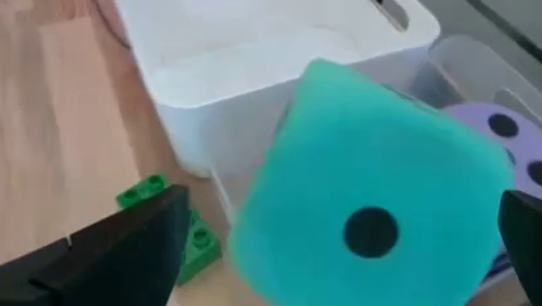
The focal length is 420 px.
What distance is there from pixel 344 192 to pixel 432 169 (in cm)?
3.0

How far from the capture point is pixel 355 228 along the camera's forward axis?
0.469ft

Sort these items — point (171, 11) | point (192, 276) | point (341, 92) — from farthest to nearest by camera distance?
1. point (171, 11)
2. point (192, 276)
3. point (341, 92)

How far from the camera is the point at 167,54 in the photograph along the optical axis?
352 mm

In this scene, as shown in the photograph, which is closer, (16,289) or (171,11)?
(16,289)

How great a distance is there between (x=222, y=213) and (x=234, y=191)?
1.7 centimetres

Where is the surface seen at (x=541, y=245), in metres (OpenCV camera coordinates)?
(0.058, 0.020, 0.087)

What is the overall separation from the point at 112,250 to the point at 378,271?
0.097 meters

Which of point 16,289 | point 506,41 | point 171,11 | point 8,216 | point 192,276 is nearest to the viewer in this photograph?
point 16,289

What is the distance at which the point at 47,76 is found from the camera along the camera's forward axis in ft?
1.154

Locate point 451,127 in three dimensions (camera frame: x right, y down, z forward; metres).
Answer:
(0.058, -0.008, 0.132)

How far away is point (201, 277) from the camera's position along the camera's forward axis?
0.838 ft

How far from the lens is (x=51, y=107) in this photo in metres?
0.333

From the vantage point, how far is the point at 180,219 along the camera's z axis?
0.104 m

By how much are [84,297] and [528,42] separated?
210.4 centimetres

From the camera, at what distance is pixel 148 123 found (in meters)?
0.325

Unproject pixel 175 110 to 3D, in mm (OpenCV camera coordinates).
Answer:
(-49, -22, 228)

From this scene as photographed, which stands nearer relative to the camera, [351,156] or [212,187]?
[351,156]

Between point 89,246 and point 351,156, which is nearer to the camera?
point 89,246

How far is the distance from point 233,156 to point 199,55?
0.129 m

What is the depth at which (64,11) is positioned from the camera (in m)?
0.405

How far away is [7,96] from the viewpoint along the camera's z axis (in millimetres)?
338

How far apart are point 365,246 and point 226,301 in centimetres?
12.9
